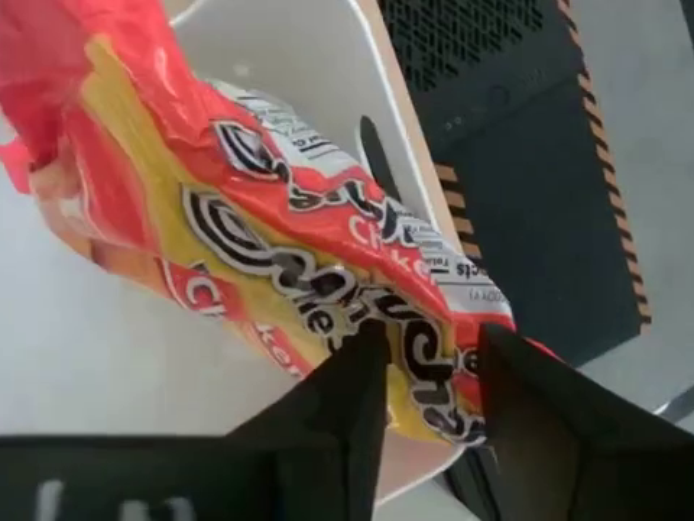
Note to self: check how much farther the point at (675, 401) is from the camera than the point at (242, 381). I need it in meters. Format: JSON

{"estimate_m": 1.10}

Work out which of the point at (110, 421) and the point at (687, 158) is closer to the camera. Format: JSON

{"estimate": "point at (110, 421)"}

Is the point at (467, 356) more in the foreground than the point at (654, 307)? Format: JSON

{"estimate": true}

In this photo, does the point at (662, 240) lie less than 2.1 metres from the point the shot was taken from? Format: JSON

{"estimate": true}

